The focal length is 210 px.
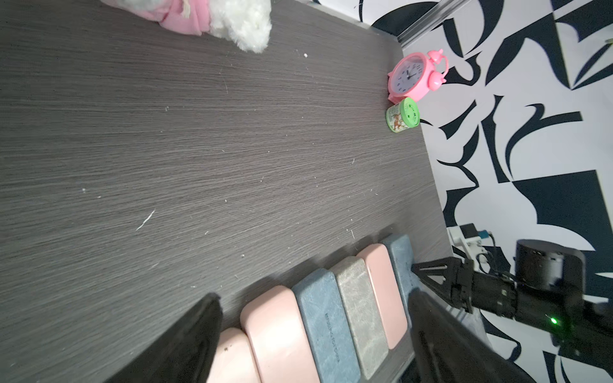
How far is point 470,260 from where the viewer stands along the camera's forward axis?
369 mm

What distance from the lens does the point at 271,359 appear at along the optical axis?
0.249 meters

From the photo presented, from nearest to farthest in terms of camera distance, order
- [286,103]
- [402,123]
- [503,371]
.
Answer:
1. [503,371]
2. [286,103]
3. [402,123]

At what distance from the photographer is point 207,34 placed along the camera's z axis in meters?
0.299

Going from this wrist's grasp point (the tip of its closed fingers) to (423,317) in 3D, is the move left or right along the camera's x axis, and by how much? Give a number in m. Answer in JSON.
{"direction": "right", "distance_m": 0.044}

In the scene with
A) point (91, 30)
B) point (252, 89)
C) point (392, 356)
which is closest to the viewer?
point (91, 30)

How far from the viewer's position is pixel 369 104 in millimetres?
504

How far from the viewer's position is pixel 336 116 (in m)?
0.430

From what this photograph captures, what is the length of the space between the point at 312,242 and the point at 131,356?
234 mm

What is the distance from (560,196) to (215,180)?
73.8 cm

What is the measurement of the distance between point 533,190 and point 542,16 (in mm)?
372

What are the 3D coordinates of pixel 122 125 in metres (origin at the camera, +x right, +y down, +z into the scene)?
(-0.202, -0.059, 0.228)

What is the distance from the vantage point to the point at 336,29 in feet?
1.570

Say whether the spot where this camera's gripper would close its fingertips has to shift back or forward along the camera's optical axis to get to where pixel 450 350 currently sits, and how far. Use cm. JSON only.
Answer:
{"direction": "back", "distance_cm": 2.7}

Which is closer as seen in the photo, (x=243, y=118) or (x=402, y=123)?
(x=243, y=118)

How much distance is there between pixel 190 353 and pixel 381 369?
44.2 centimetres

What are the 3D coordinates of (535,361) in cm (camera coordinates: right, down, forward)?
(60.1, 44.8, 57.5)

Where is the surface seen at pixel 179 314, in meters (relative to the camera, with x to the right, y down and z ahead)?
(-0.143, 0.132, 0.231)

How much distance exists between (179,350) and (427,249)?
59.4 centimetres

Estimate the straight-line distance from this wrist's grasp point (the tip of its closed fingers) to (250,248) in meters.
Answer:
0.211

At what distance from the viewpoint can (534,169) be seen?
1.719 ft

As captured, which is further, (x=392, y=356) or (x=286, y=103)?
(x=392, y=356)

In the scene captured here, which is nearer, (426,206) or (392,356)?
(392,356)

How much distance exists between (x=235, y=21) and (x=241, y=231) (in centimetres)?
23.8

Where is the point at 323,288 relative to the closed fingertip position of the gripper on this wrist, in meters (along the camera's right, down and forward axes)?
(0.016, 0.087, 0.208)

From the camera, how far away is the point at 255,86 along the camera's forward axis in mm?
332

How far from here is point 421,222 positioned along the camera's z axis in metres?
0.552
